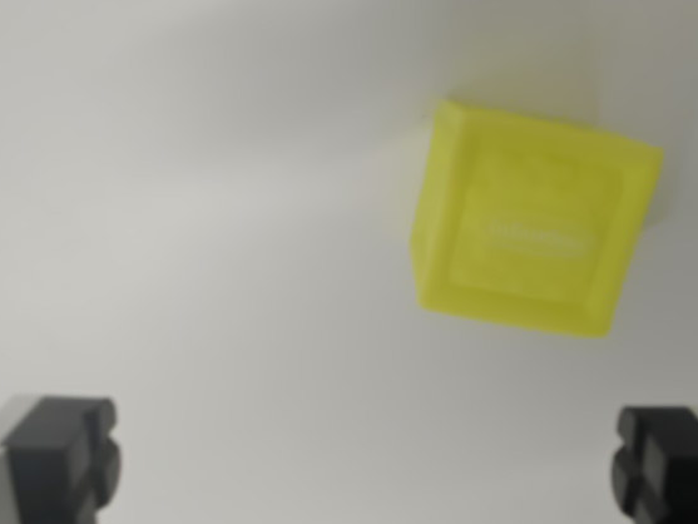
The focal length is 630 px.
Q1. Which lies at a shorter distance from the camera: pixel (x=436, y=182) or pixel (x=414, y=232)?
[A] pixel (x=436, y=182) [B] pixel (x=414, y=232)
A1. A

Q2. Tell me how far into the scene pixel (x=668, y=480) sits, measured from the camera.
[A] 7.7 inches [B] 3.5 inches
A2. B

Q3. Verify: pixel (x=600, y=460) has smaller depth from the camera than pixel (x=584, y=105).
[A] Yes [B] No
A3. B

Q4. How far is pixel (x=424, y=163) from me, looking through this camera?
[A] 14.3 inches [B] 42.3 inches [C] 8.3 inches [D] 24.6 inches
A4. C

